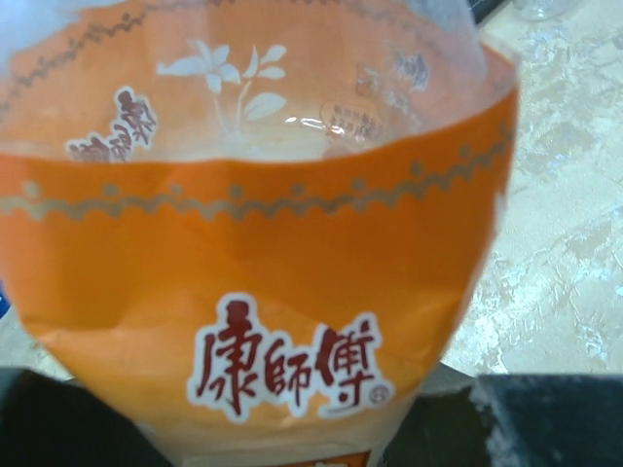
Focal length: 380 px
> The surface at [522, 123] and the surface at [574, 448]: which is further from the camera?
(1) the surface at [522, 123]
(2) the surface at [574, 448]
(1) the surface at [522, 123]
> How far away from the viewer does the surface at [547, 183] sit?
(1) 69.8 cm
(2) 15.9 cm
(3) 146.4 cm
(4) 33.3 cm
(4) 33.3 cm
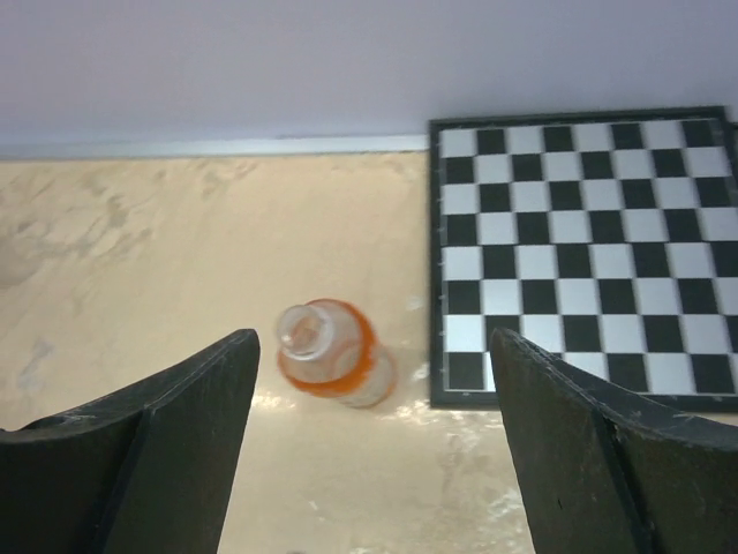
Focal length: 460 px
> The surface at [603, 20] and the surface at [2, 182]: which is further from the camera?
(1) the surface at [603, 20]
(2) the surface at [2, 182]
(2) the surface at [2, 182]
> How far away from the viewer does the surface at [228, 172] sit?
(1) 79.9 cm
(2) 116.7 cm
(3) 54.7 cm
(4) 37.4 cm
(3) 54.7 cm
